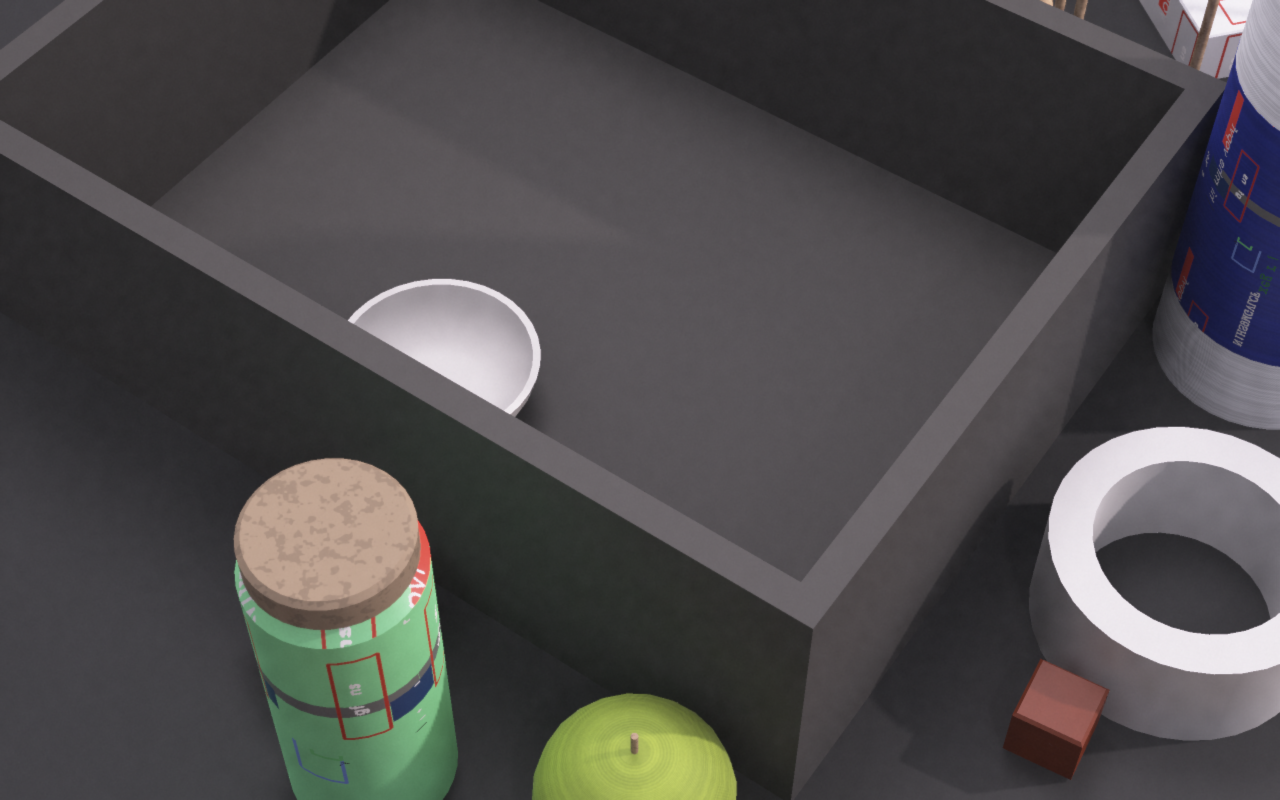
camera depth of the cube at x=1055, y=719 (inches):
29.1
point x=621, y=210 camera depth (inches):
36.3
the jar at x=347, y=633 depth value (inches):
24.9
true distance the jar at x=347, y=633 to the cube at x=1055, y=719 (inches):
10.3
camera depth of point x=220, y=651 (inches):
31.0
